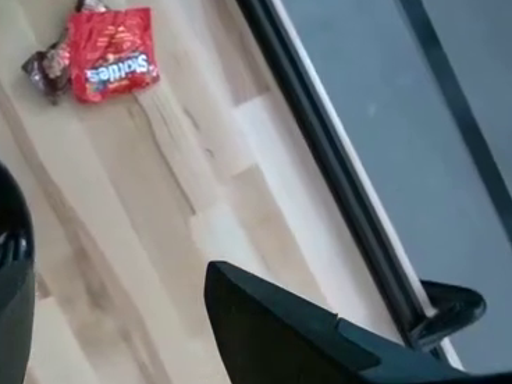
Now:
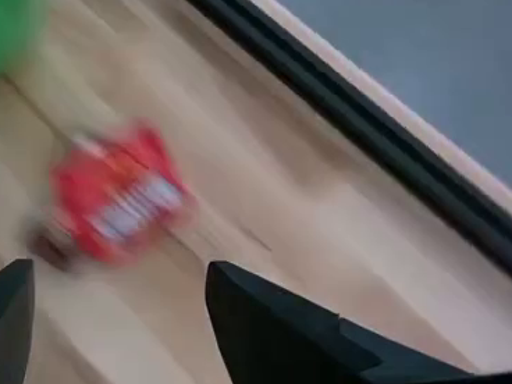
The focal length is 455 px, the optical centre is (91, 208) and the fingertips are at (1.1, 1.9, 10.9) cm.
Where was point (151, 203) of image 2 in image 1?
[129, 68]
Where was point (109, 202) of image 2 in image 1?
[99, 56]
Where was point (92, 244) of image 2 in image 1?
[78, 84]
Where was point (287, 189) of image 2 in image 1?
[221, 93]
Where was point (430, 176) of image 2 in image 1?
[321, 129]
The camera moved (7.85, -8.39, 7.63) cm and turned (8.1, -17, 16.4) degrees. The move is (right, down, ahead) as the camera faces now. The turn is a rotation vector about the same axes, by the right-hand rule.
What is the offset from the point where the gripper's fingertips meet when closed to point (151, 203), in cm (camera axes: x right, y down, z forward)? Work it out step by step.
Match in image 1: (129, 68)
Lens distortion: small
With the camera's turn undone = (129, 68) rotated by (-8.1, 17, -16.4) degrees = (233, 105)
Disparity in y = 105 − 203 = -98 px
Pixels from centre = 105 − 208 = -103 px
Depth = (focal length × move down − pixels from centre × move ahead) / disparity = (455 × (-8.39) − (-103) × 7.63) / (-98) = (-3817.45 − (-785.89)) / (-98) = -3031.56 / (-98) = 30.9 cm
Right of the camera = (x − centre x) × depth / focal length = (151 − 91) × 30.9 / 455 = 4.1 cm
Down from the camera = (y − centre y) × depth / focal length = (203 − 208) × 30.9 / 455 = -0.3 cm
Offset = (right, down, depth) − fingertips = (4.1, -0.3, 30.9) − (1.1, 1.9, 10.9) = (3.0, -2.2, 20.0) cm
Between the fingers? no
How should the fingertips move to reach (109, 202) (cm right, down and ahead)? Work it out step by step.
Match in image 1: (99, 56)
Lens distortion: small
With the camera's turn undone = (99, 56) rotated by (-8.1, 17, -16.4) degrees = (199, 105)
Disparity in y = 105 − 202 = -97 px
Pixels from centre = 105 − 208 = -103 px
Depth = (focal length × move down − pixels from centre × move ahead) / disparity = (455 × (-8.39) − (-103) × 7.63) / (-97) = (-3817.45 − (-785.89)) / (-97) = -3031.56 / (-97) = 31.3 cm
Right of the camera = (x − centre x) × depth / focal length = (109 − 91) × 31.3 / 455 = 1.2 cm
Down from the camera = (y − centre y) × depth / focal length = (202 − 208) × 31.3 / 455 = -0.4 cm
Offset = (right, down, depth) − fingertips = (1.2, -0.4, 31.3) − (1.1, 1.9, 10.9) = (0.1, -2.3, 20.4) cm
Between the fingers? no
